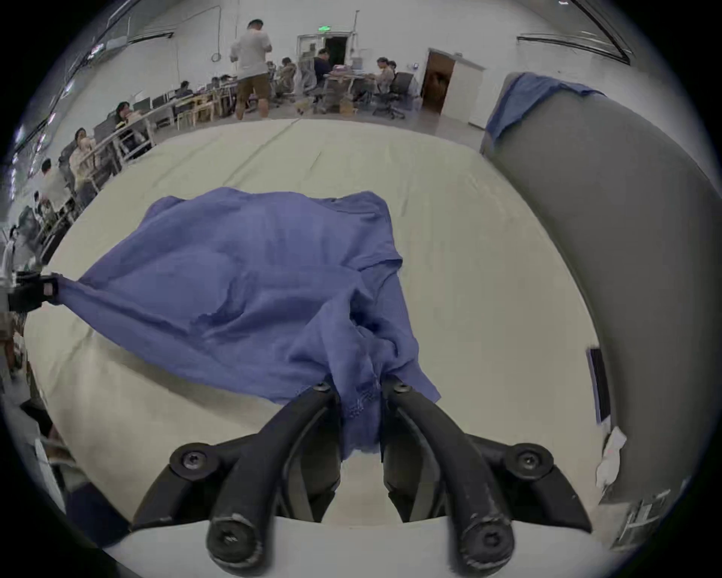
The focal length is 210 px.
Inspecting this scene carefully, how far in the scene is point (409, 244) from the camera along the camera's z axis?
35.0cm

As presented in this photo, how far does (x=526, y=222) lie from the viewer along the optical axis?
48.3 cm

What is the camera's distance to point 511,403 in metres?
0.212

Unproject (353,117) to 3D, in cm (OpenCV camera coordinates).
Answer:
(-12.0, -284.2, 281.6)

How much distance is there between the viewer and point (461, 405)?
212 millimetres

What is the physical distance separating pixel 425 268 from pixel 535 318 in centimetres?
22.7

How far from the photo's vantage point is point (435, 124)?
3545mm

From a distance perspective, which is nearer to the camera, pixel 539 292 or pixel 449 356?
pixel 449 356

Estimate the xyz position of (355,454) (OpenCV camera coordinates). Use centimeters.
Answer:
(-0.5, 16.8, 17.5)

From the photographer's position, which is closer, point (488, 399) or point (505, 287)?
point (488, 399)

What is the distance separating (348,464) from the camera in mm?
168

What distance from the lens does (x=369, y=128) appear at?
780 millimetres

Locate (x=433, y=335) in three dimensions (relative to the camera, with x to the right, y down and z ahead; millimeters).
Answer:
(93, 59, 262)

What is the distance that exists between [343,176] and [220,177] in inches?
12.89

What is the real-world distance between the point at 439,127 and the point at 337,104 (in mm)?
2132

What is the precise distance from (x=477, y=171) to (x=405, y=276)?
65.1cm

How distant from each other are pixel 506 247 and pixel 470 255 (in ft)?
0.419

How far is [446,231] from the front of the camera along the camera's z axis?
38.7 centimetres

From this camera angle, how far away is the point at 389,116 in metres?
3.135

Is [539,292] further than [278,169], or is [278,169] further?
[278,169]

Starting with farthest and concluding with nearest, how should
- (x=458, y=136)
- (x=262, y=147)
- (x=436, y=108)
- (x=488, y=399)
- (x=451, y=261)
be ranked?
(x=436, y=108)
(x=458, y=136)
(x=262, y=147)
(x=451, y=261)
(x=488, y=399)

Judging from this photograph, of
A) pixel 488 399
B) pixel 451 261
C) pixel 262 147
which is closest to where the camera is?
pixel 488 399

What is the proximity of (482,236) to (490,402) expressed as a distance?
0.330 metres
